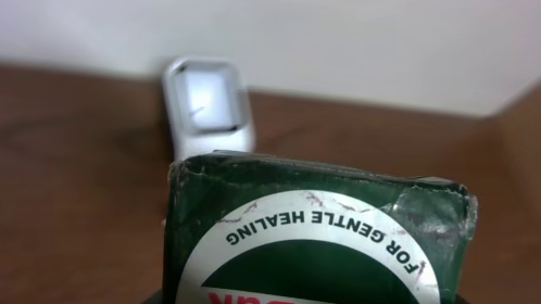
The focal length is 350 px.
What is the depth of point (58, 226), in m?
0.34
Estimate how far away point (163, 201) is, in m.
0.40
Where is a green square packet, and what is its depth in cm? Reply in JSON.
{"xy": [316, 247], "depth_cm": 7.1}
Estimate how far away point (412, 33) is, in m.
0.55
